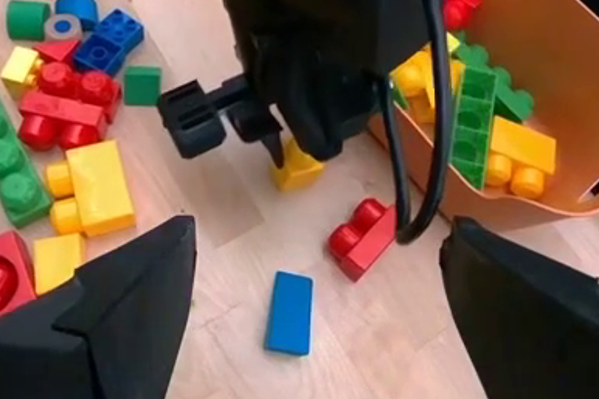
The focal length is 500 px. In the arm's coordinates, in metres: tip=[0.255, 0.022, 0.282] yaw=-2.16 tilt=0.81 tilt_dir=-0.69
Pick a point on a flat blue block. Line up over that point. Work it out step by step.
Flat blue block: pixel (286, 309)
Where the gripper would land: (246, 340)
Gap right in the image ≈ 0.027 m
Gap up in the image ≈ 0.021 m
Image right, in the arm's axes = (cos(yaw), sin(yaw)) = (cos(-2.16), sin(-2.16)) = (-0.556, -0.831)
Image up, in the arm's axes = (-sin(yaw), cos(yaw)) = (0.831, -0.556)
Move = gap right * image right + gap up * image up = 0.027 * (-0.556, -0.831) + 0.021 * (0.831, -0.556) = (0.002, -0.034) m
Goal = tip + move = (0.255, 0.022) + (0.002, -0.034) = (0.257, -0.012) m
Distance to move = sqrt(0.002^2 + (-0.034)^2) = 0.034 m
Lined up before moving (within 0.02 m)? 0.034 >= 0.02, so no
